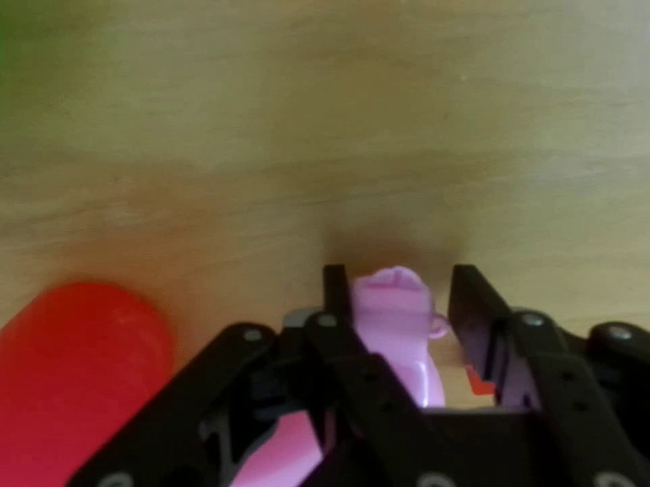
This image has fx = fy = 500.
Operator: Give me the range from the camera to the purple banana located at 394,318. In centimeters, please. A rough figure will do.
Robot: 15cm
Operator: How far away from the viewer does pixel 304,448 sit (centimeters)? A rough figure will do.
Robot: 16cm
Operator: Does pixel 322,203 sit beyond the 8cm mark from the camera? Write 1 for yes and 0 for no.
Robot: 1
